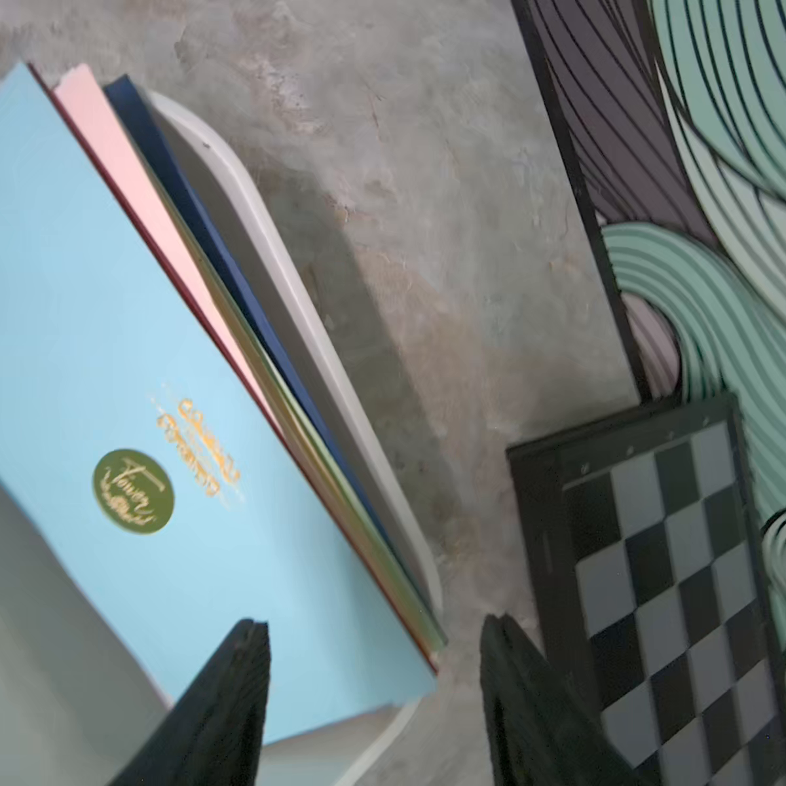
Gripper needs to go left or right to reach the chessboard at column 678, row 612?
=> Right
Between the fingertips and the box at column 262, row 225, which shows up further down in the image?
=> The fingertips
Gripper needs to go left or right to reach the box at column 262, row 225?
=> Left
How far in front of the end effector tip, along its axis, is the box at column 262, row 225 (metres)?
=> 0.094 metres
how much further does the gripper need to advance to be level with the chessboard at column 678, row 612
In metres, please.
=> 0.128 metres
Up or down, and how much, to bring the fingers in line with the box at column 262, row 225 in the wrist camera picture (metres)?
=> 0.067 metres up
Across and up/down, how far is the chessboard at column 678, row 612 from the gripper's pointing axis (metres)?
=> 0.193 metres right, 0.153 metres down
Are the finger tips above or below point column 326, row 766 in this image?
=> Above
